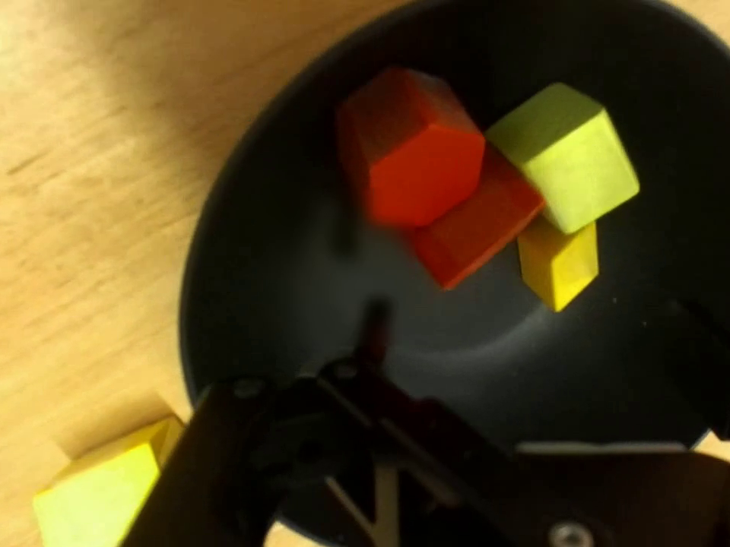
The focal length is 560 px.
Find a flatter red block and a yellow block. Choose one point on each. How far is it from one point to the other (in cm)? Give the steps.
Flatter red block: at (478, 220), depth ~ 16.4 cm
Yellow block: at (565, 267), depth ~ 18.9 cm
Offset in the image plane ~ 3.4 cm
Depth offset = 18.9 - 16.4 = 2.5 cm
Distance = sqrt(offset in the image plane**2 + depth offset**2) = sqrt(3.4**2 + 2.5**2) = 4.2 cm
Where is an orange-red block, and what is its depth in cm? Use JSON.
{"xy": [426, 171], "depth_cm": 14.8}
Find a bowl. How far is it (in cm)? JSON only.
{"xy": [715, 153], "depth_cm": 16.1}
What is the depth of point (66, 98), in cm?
15.8
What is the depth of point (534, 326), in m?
0.221
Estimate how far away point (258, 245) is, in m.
0.158
